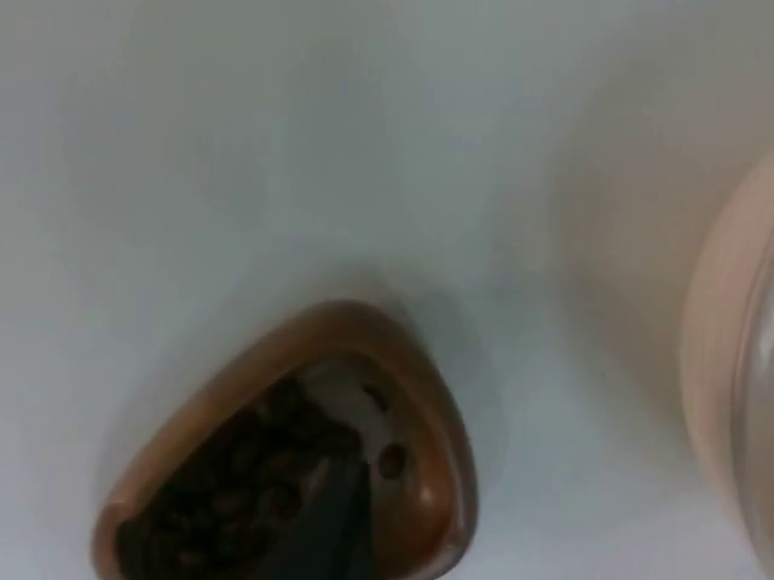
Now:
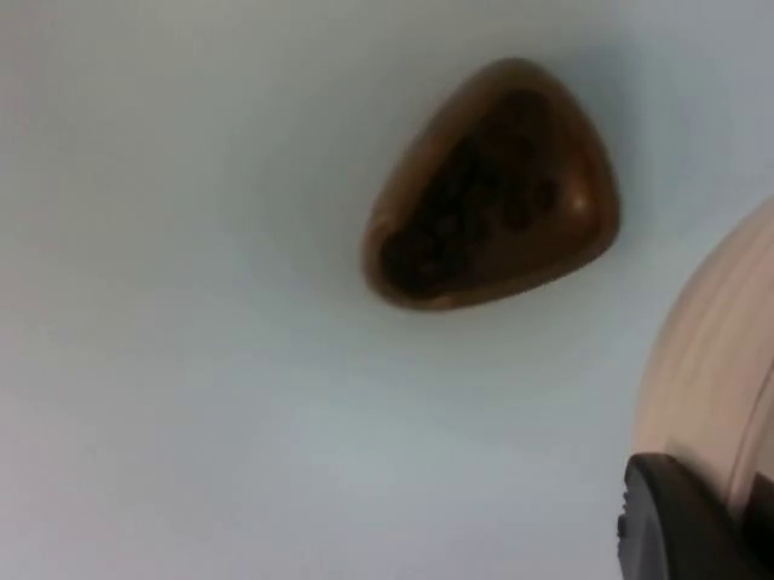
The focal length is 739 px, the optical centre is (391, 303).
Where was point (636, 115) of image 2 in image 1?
[530, 375]
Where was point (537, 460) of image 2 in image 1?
out of view
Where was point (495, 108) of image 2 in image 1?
[288, 369]
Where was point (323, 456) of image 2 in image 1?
out of view
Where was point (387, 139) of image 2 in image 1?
[166, 371]
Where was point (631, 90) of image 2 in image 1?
[526, 342]
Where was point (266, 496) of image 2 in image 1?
out of view
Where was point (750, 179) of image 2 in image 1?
[694, 477]
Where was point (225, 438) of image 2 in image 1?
out of view
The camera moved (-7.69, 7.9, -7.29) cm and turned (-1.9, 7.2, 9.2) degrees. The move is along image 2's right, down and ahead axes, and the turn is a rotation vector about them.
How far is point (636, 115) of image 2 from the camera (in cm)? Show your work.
Match in image 1: (530, 375)
Lens distortion: small
With the camera's turn undone = (530, 375) rotated by (1.9, -7.2, -9.2) degrees = (443, 334)
Disparity in y = 334 − 115 = 219 px
Pixels from centre = 334 − 303 = 31 px
Depth = (focal length × move down − pixels from centre × move ahead) / disparity = (739 × 7.9 − 31 × (-7.29)) / 219 = (5838.1 − (-225.99)) / 219 = 6064.09 / 219 = 27.7 cm
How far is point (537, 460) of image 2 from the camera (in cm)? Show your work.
Match in image 1: out of view, so can't triangulate
Depth by eye ≈ 29.3 cm
